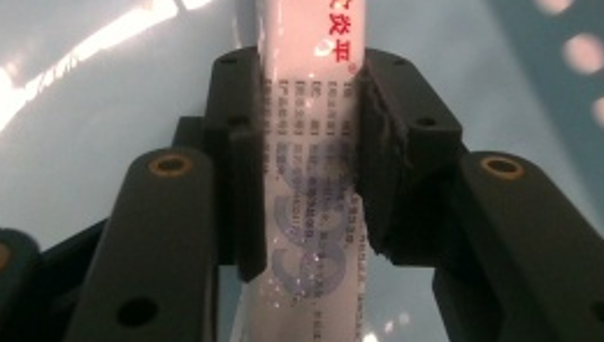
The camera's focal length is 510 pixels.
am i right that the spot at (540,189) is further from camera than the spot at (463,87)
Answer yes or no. No
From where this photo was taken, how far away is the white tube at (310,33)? 93 mm
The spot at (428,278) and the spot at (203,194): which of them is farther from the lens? The spot at (428,278)
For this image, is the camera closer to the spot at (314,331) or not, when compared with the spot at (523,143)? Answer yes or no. Yes
